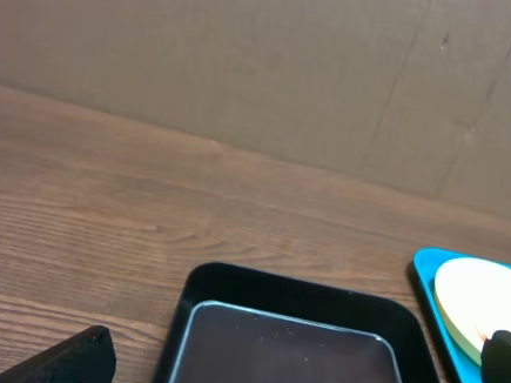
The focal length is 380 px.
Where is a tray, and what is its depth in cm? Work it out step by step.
Position in the image: (270, 330)
Edge pixels: (165, 343), (425, 343)
Apparent span = 425 − 165 = 260 px
Physical span ≈ 19.6 cm
Depth = focal length × physical span ÷ apparent span = 380 × 19.6 ÷ 260 = 28.6 cm
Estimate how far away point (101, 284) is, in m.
0.303
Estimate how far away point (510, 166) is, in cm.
63.4
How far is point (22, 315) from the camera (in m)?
0.261
